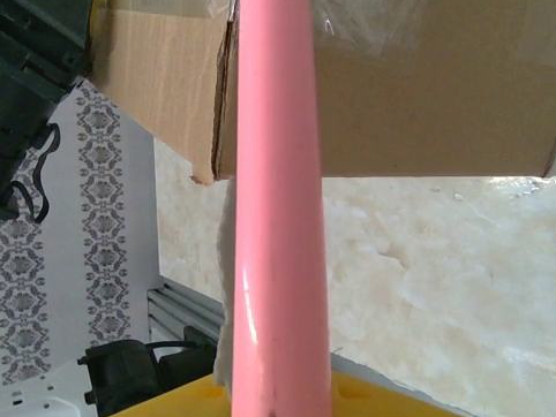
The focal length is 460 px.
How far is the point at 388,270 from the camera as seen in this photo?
0.30 meters

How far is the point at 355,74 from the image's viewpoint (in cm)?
13.5

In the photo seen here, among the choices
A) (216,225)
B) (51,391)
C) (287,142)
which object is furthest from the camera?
(216,225)

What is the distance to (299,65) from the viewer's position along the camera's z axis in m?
0.07

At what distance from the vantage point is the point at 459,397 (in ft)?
0.83

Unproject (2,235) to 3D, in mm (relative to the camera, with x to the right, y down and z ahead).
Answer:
(-434, 43, 708)

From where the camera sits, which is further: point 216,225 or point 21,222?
point 21,222

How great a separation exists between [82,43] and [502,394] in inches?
11.01

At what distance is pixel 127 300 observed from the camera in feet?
2.65

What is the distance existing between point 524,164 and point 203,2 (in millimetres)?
152

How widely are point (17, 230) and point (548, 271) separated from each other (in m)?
0.74

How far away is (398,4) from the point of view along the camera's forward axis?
135 millimetres

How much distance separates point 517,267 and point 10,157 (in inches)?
11.92

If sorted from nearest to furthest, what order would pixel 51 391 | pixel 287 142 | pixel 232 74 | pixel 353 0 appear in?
1. pixel 287 142
2. pixel 232 74
3. pixel 353 0
4. pixel 51 391

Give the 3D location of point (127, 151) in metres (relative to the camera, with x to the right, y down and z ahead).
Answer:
(-0.267, -0.101, 0.808)

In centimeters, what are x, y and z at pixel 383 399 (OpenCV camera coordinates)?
(1.8, 3.3, 7.7)

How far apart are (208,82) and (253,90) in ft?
0.18

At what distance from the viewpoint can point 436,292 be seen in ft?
0.87

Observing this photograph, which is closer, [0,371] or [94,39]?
[94,39]

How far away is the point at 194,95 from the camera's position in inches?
4.86

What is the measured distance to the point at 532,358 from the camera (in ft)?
0.71

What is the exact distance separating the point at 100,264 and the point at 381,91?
739 mm

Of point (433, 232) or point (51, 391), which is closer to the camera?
point (433, 232)
